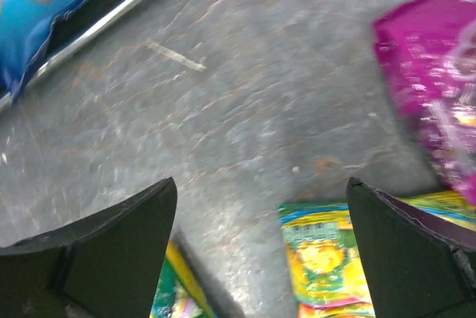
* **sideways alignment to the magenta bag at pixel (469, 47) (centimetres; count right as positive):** 12
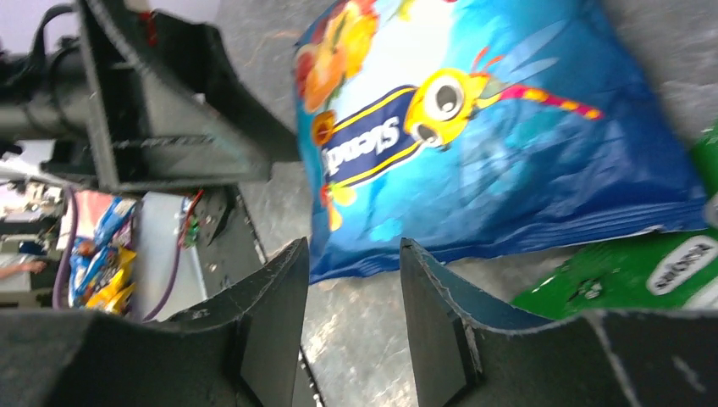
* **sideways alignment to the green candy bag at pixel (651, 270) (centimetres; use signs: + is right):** 10
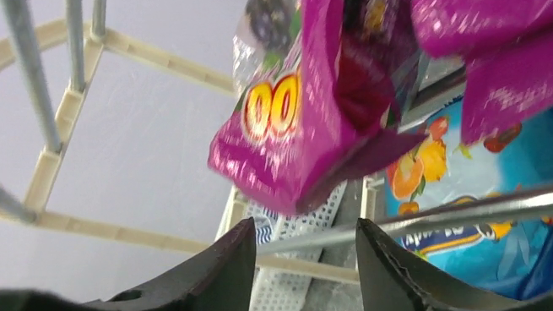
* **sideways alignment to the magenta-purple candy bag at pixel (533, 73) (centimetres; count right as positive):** 5
